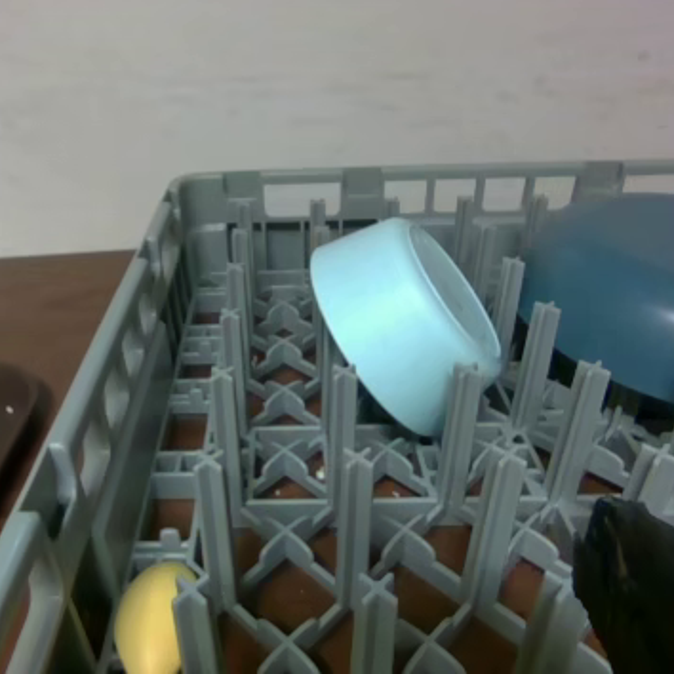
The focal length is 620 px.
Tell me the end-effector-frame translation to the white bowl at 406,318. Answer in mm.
Right by 62 mm, down by 42 mm, forward by 186 mm
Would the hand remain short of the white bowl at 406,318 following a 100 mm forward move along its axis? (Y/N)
Y
